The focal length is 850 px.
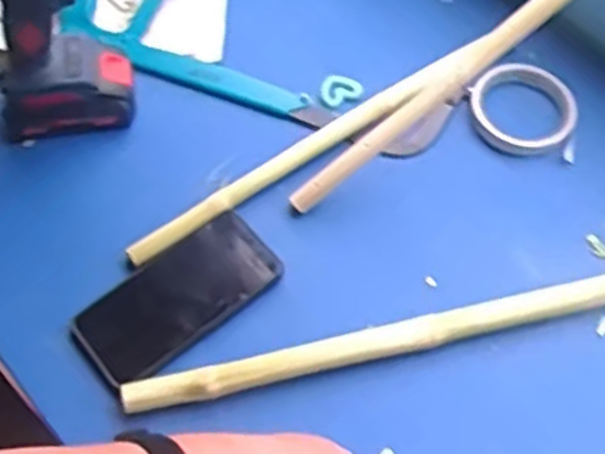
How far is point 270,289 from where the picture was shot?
69.6 centimetres

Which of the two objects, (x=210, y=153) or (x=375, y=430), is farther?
(x=210, y=153)

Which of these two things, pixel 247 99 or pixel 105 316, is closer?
pixel 105 316

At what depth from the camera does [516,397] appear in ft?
2.147

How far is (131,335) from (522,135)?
383mm

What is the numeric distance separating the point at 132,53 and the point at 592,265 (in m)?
0.446

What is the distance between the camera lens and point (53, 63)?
0.712 m

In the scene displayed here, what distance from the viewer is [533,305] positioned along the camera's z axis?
679 millimetres

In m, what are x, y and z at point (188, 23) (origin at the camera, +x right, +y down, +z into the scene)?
(-0.111, -0.200, 0.832)

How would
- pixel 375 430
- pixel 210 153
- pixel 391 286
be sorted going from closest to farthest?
pixel 375 430
pixel 391 286
pixel 210 153

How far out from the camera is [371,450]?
631 mm

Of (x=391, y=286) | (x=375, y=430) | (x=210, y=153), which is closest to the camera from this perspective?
(x=375, y=430)

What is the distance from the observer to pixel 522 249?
719 millimetres

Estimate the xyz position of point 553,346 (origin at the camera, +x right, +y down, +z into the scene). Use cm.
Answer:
(19.6, 9.4, 67.6)

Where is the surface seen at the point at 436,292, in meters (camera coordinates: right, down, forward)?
(0.109, 0.054, 0.703)

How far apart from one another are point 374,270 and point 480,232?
97 millimetres

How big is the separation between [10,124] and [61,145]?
0.048 meters

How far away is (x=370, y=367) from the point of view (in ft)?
2.148

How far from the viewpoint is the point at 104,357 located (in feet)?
2.145

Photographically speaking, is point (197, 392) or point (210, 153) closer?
point (197, 392)

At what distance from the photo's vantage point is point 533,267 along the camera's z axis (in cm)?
71.0

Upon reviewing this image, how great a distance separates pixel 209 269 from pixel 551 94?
1.147 feet

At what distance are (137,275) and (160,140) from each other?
144 mm
